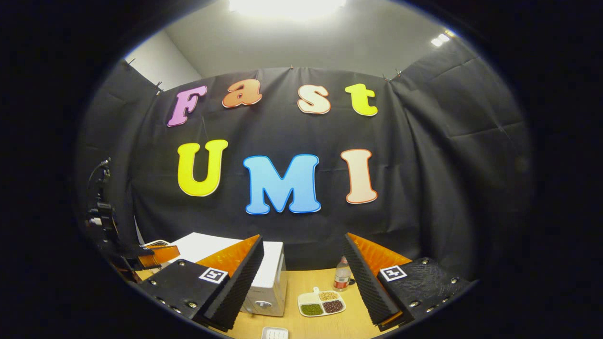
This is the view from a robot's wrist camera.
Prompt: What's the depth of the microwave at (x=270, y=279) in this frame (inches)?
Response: About 10.4 inches.

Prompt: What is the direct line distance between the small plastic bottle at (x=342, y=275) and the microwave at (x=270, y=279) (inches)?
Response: Around 11.1 inches, point to point.

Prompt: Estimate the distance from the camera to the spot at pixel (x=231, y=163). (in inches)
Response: It's roughly 25.7 inches from the lens.

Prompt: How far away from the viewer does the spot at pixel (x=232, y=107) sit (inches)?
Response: Estimated at 26.4 inches.

